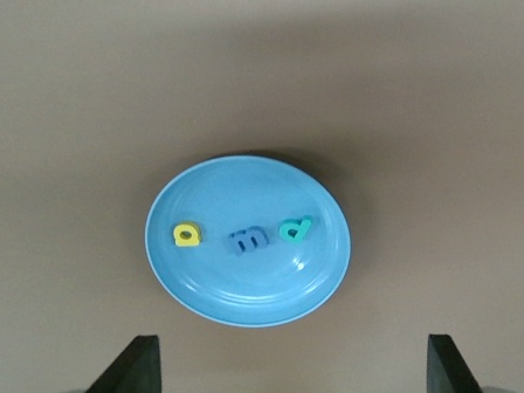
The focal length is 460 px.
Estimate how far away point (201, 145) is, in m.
0.421
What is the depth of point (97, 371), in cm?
54.0
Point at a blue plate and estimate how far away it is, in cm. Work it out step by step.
Location: (259, 259)
Endpoints: (145, 241), (350, 241)
Size in the image = 350 - 145 = 205 px
Actual size ≈ 19.8 cm
Distance = focal length * actual size / size in the image = 460 * 19.8 / 205 = 44.4 cm
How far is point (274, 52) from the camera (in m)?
0.387
